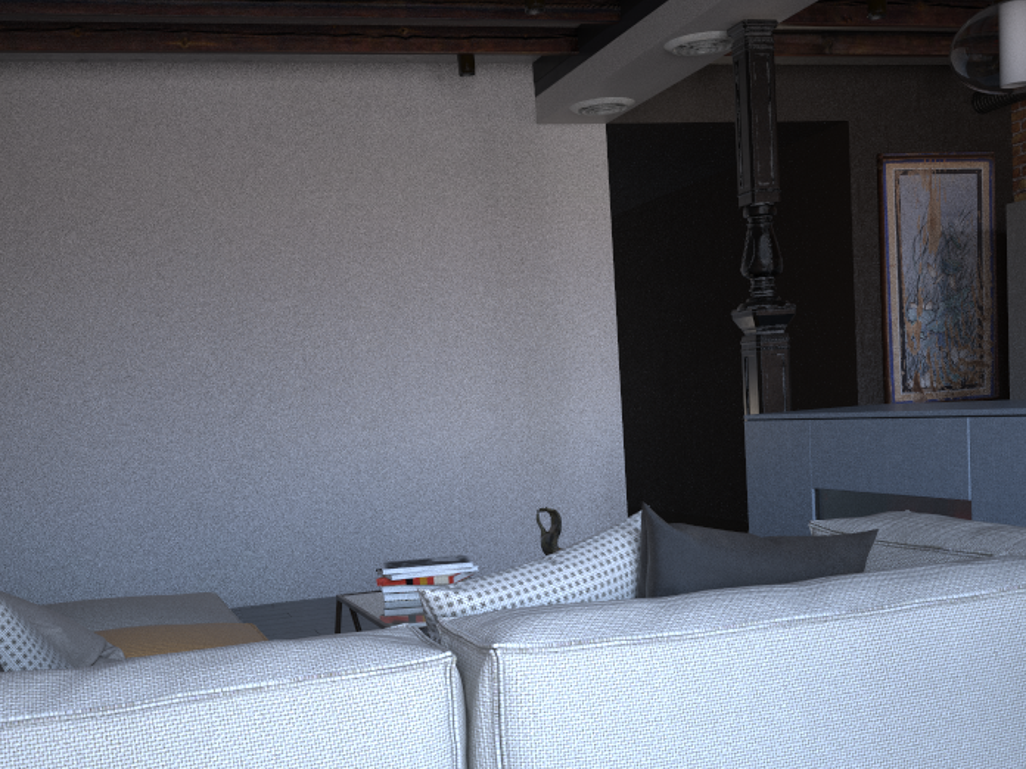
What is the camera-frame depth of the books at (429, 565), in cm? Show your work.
Opposite edges: (381, 571), (473, 563)
True size across the line of sight ≈ 27.5 cm
Size in pixels = √((473 - 381)² + (571 - 563)²) = 92 px
Focal length ≈ 1310 px
Distance = focal length · true size / size in pixels = 1310 · 27.5 / 92 = 391.6 cm
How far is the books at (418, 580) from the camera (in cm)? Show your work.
Opposite edges: (376, 581), (466, 579)
True size across the line of sight ≈ 26.8 cm
Size in pixels = √((466 - 376)² + (581 - 579)²) = 90 px
Distance = focal length · true size / size in pixels = 1310 · 26.8 / 90 = 390.1 cm
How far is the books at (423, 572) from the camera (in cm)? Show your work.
Opposite edges: (382, 575), (478, 568)
True size across the line of sight ≈ 28.7 cm
Size in pixels = √((478 - 382)² + (575 - 568)²) = 96 px
Distance = focal length · true size / size in pixels = 1310 · 28.7 / 96 = 391.6 cm
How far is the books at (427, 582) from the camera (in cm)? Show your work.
Opposite edges: (376, 583), (466, 580)
True size across the line of sight ≈ 26.8 cm
Size in pixels = √((466 - 376)² + (583 - 580)²) = 90 px
Distance = focal length · true size / size in pixels = 1310 · 26.8 / 90 = 390.1 cm
